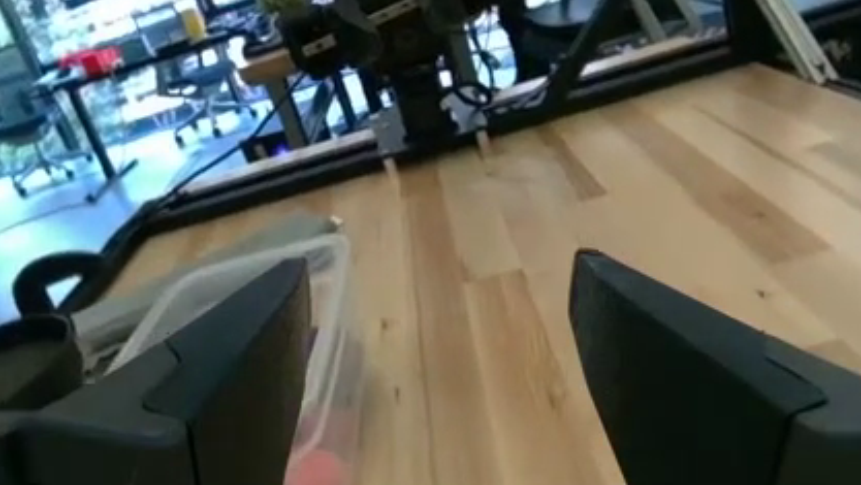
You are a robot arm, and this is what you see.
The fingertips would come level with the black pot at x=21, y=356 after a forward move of 23.7 cm.
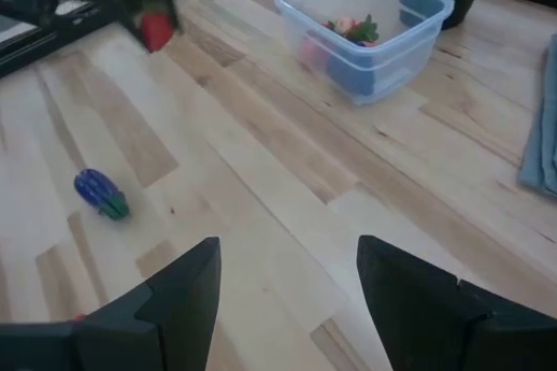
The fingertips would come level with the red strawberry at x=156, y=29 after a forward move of 26.7 cm.
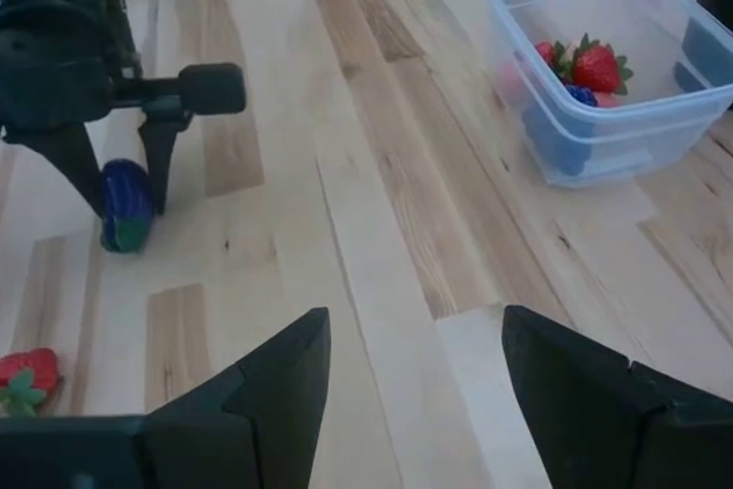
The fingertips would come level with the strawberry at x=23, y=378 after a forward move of 10.4 cm.
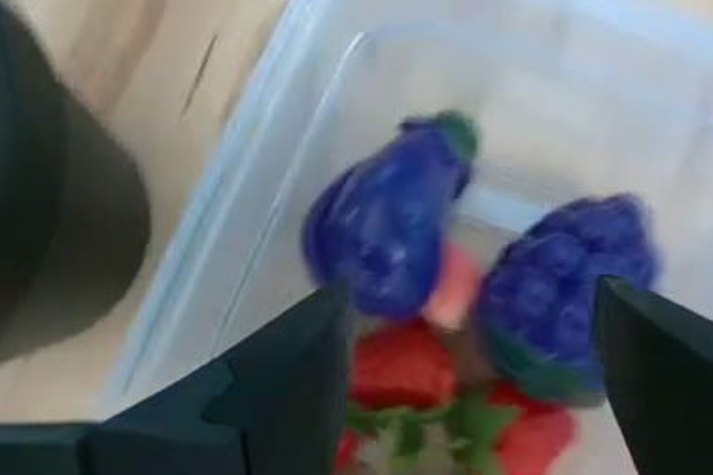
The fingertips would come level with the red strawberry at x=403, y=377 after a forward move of 4.2 cm.
